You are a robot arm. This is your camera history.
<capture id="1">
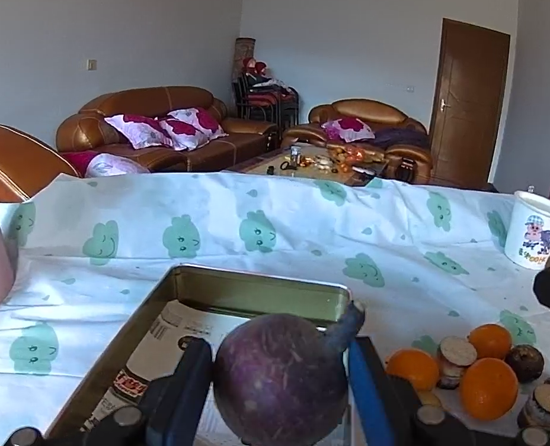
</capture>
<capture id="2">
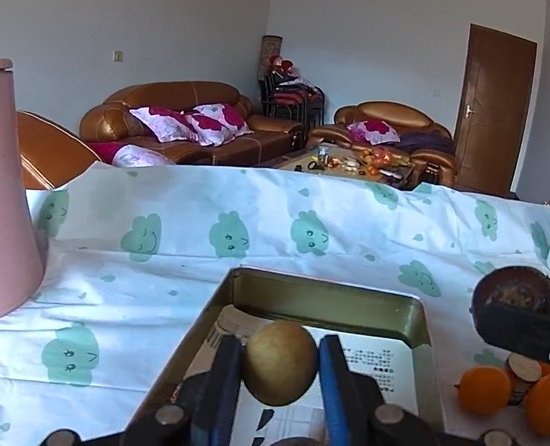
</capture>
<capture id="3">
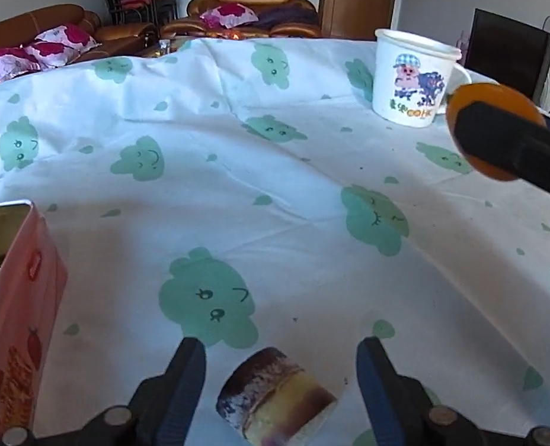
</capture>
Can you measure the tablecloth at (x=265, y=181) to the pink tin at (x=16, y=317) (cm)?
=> 18.1 centimetres
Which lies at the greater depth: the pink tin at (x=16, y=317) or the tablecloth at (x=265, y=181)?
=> The tablecloth
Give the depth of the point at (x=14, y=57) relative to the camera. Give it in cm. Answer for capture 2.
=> 168.7 centimetres
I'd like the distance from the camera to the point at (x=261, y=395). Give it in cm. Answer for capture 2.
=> 10.6 centimetres
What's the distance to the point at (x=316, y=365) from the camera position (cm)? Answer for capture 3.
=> 14.7 centimetres
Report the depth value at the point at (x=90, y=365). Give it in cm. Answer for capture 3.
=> 13.7 centimetres
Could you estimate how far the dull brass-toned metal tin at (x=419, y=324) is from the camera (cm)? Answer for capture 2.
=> 23.8 centimetres
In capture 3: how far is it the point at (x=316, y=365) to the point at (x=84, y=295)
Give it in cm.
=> 12.2 centimetres
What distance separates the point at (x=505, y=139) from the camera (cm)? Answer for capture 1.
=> 365.7 centimetres
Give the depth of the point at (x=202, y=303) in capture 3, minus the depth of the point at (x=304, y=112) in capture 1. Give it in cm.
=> -433.3 centimetres
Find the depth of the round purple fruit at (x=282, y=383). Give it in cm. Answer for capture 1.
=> 9.8 centimetres
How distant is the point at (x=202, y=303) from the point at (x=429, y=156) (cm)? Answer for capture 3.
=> 25.7 centimetres
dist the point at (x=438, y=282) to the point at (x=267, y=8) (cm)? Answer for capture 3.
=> 374.0 centimetres
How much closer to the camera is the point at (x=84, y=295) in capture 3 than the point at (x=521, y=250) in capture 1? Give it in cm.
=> 27.5 centimetres
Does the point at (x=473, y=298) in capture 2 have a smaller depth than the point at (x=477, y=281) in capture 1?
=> Yes
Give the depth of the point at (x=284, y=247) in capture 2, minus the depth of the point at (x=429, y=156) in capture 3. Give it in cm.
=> 8.0 centimetres
